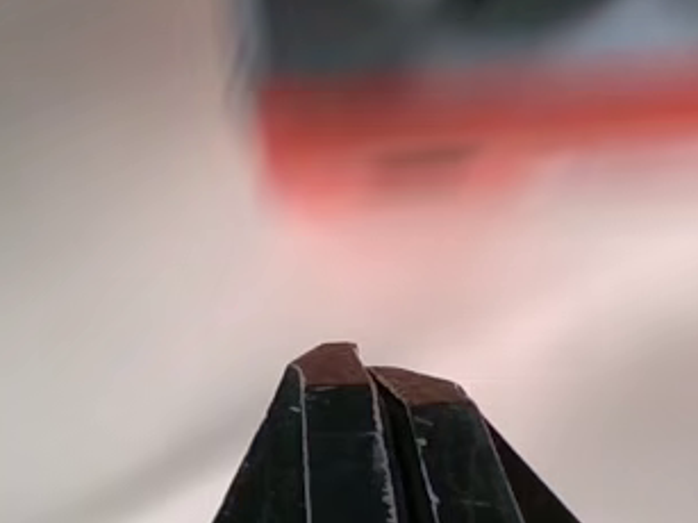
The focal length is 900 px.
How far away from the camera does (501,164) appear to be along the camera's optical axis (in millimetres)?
175

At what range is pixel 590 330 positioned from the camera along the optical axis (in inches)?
6.85

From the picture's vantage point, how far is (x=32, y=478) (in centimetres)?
16.5

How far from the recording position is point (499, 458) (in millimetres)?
73

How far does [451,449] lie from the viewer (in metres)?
0.073

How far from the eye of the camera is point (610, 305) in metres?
0.175

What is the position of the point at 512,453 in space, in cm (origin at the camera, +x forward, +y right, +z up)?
(7.4, 1.4, -1.6)

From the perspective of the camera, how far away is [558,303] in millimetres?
174

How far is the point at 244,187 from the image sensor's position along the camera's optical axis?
0.172m

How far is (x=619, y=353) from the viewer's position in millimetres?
174
